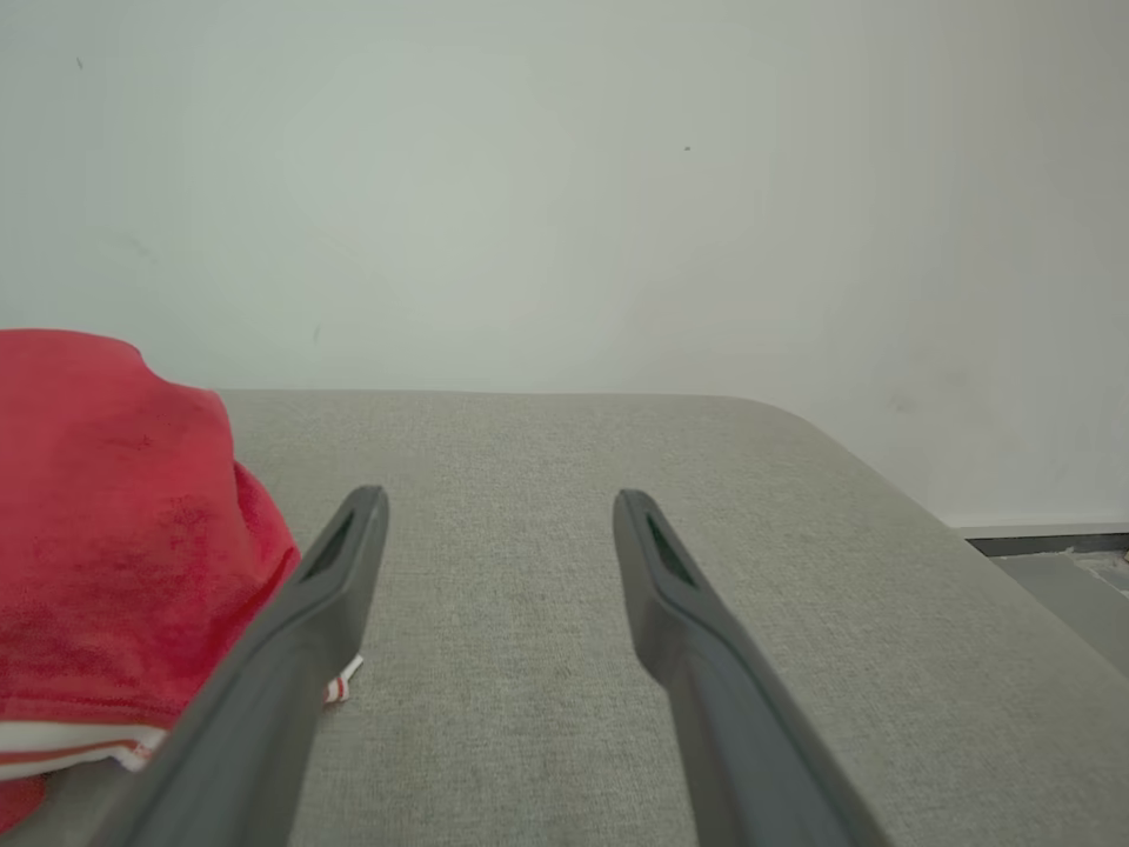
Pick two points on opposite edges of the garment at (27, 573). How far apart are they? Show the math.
True size ~ 12.8 cm
Endpoints: (27, 331), (27, 775)
Size in the image = 775 - 331 = 444 px
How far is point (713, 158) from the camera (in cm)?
57.1
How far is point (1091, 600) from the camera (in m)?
0.761
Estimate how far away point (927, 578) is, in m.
0.296
